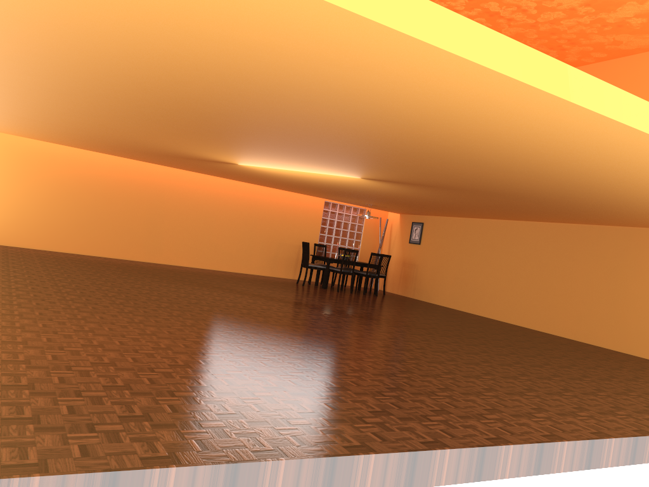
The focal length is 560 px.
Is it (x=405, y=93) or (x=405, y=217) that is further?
(x=405, y=217)

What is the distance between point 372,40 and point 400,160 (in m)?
2.96

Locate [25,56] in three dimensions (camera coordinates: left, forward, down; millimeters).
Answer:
(1916, 3596, -1194)

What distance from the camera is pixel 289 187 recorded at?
392 inches

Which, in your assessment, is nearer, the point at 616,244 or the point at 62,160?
the point at 616,244

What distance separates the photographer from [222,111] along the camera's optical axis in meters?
4.32

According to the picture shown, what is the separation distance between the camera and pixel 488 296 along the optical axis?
9768 millimetres

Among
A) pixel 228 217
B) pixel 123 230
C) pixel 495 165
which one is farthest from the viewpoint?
pixel 228 217

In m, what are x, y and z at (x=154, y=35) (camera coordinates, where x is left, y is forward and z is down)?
(0.84, 2.76, -1.02)

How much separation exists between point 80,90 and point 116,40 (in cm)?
165

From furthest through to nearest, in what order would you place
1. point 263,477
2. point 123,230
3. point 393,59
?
1. point 123,230
2. point 393,59
3. point 263,477

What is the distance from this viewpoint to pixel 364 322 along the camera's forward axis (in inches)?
256

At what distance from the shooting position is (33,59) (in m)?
3.63

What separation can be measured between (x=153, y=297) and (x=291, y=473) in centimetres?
409

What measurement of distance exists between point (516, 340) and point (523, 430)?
421 centimetres

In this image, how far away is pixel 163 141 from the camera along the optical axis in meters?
6.53

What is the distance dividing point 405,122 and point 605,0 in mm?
4551

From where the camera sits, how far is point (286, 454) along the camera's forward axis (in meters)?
2.18

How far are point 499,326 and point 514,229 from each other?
188 centimetres

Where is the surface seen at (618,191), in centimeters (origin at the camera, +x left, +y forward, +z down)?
(-266, 508, -47)

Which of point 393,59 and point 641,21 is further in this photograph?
point 641,21

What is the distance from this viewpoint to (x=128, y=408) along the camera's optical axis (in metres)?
2.43

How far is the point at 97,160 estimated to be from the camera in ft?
31.3
